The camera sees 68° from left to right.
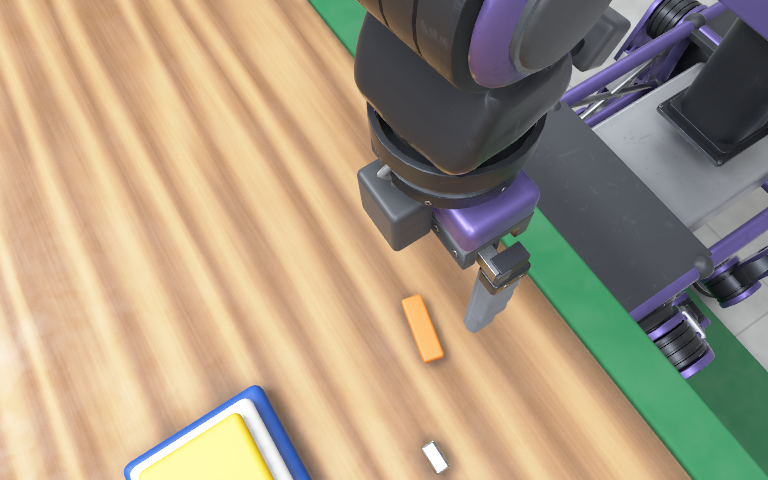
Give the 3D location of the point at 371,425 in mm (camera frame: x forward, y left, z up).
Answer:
(488, 11, -160)

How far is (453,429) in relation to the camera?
0.484 m

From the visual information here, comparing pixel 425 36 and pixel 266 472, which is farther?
pixel 266 472

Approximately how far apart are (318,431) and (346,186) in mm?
241

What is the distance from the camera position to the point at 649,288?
719 millimetres

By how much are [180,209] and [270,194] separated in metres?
0.094

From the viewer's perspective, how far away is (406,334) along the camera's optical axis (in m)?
0.519

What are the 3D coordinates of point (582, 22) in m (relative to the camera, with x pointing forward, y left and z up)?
(0.145, -0.051, 0.056)

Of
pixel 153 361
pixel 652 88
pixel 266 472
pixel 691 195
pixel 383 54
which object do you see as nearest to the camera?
pixel 383 54

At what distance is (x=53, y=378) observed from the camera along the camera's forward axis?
20.38 inches

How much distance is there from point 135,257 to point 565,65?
0.494 m

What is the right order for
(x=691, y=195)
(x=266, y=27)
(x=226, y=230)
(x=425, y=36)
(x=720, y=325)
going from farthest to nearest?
(x=720, y=325), (x=691, y=195), (x=266, y=27), (x=226, y=230), (x=425, y=36)

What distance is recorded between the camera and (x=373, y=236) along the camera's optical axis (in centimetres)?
56.0

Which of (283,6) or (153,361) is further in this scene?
(283,6)

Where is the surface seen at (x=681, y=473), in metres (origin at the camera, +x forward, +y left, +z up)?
(0.462, -0.244, -0.191)

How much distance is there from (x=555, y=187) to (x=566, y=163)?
0.141 ft

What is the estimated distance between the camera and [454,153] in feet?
0.609

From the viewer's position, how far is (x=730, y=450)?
456mm

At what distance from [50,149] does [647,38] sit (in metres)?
1.008

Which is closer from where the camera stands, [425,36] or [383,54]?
[425,36]

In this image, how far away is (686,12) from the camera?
967 mm

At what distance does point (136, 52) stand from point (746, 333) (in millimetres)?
1299

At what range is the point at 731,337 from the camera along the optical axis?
122.9cm
